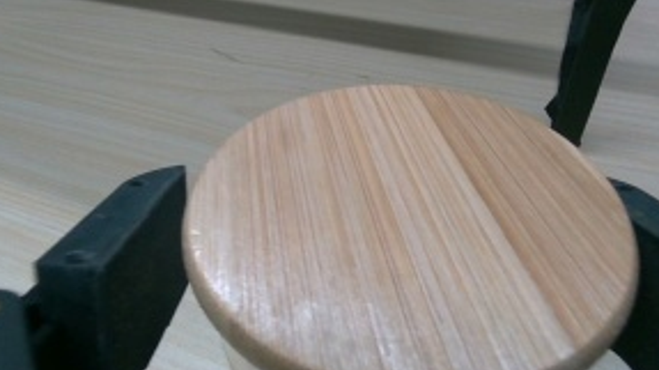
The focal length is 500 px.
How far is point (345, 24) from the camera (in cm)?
34.9
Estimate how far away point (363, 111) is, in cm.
8.5
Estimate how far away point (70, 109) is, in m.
0.265
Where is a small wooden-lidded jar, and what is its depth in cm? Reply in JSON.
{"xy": [412, 251], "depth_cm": 6.0}
